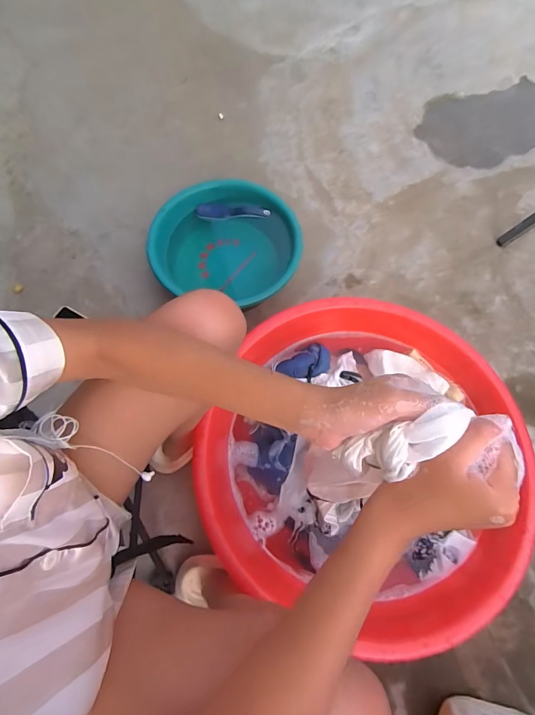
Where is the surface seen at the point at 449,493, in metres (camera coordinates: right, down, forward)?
(0.121, 0.090, 0.231)

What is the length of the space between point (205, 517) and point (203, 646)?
0.780 ft

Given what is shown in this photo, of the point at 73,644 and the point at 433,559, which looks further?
the point at 433,559

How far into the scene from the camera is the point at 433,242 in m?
0.942

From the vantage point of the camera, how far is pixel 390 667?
2.113ft

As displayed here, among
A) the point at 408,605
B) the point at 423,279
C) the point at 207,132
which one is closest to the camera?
the point at 408,605

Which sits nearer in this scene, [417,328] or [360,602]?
[360,602]

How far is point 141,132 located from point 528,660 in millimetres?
1637

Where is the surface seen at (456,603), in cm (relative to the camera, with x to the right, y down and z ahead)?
(29.0, 37.7, 53.8)

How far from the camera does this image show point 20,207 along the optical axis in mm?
1013

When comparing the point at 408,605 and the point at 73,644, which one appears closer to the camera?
the point at 73,644

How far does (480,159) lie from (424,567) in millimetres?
1115

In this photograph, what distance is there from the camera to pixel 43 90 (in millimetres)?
1189

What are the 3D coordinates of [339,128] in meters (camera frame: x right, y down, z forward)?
(0.228, -0.728, 1.065)

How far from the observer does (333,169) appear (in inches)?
40.27

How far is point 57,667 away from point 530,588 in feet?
2.744

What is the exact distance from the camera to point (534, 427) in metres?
0.801

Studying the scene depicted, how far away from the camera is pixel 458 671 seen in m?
0.654

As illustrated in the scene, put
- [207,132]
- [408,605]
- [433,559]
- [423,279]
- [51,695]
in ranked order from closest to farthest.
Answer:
[51,695]
[408,605]
[433,559]
[423,279]
[207,132]

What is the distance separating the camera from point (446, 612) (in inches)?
20.91

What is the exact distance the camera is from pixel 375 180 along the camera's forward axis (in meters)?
1.010

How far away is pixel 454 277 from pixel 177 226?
0.741m

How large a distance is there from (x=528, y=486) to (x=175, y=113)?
4.451 feet
